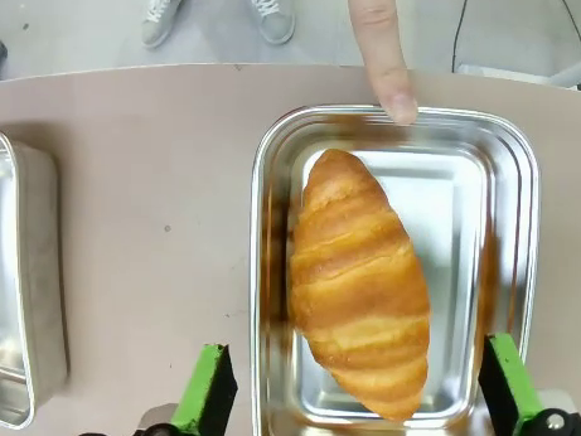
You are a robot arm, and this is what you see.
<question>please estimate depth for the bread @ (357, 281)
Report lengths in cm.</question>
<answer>20.2</answer>
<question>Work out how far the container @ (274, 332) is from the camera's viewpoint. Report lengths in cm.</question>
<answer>22.2</answer>
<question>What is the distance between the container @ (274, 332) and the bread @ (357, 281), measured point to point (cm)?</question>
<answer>5.2</answer>
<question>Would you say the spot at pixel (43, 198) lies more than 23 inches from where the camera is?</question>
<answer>No</answer>
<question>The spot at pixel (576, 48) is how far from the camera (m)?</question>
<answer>0.982</answer>
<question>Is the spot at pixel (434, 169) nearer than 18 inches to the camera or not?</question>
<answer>Yes</answer>
